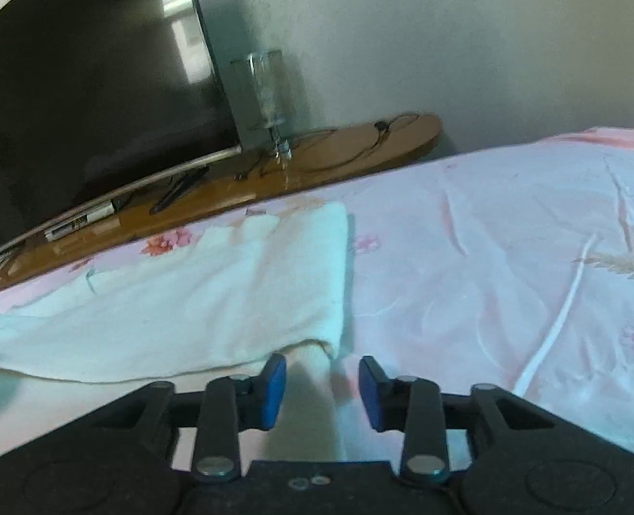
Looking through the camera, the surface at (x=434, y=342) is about 6.8 inches away.
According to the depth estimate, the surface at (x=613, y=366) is 4.9 inches from the camera.
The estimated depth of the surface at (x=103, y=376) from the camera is 7.9 inches.
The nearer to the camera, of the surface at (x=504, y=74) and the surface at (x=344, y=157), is the surface at (x=344, y=157).
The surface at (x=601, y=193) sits 9.8 inches from the camera.
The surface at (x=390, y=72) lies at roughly 36.1 inches from the camera.
